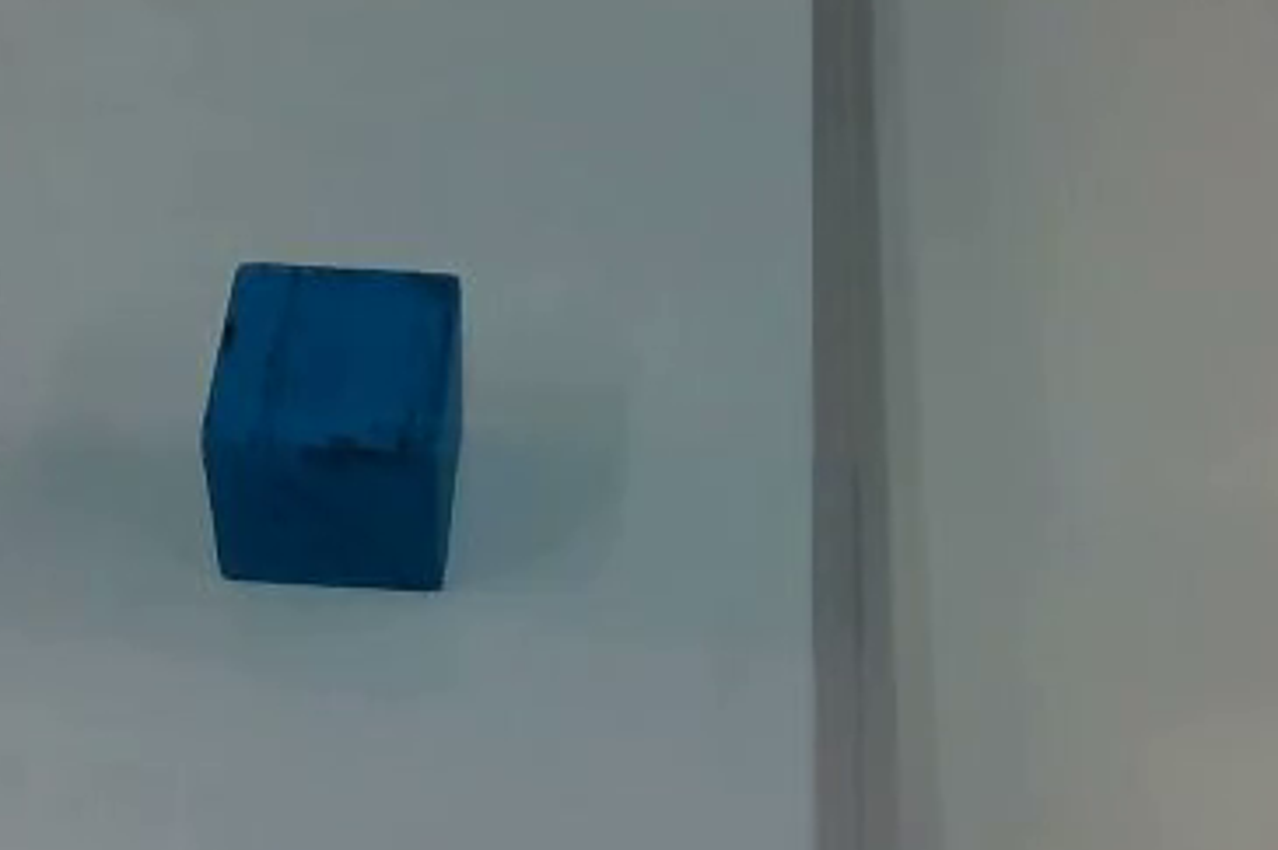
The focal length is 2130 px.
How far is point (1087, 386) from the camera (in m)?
0.492
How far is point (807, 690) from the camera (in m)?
0.436
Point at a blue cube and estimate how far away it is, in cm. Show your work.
Position in the image: (330, 421)
Endpoints: (323, 582), (342, 271)
Span in the image = √((342 − 323)² + (582 − 271)²) = 312 px
Actual span ≈ 6.6 cm
Distance = focal length × actual span / span in the image = 2130 × 6.6 / 312 = 45.1 cm
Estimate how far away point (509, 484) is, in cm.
47.3
